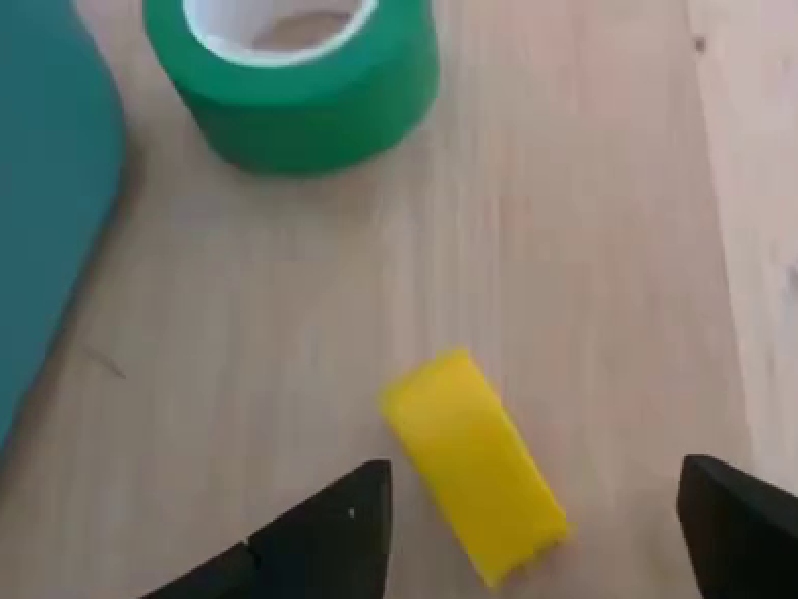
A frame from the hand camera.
**If someone named the wrong side of the green tape for the small yellow block @ (469,492) from the camera's view, which side would the error say: right or left?**
left

**If a level laser beam moves downward across the image from its top, which of the green tape or the small yellow block @ (469,492) does it cross first?**
the green tape

**Keeping the small yellow block @ (469,492) visible while masking the green tape, from which side of the image should a card slide in: right or left?**
left

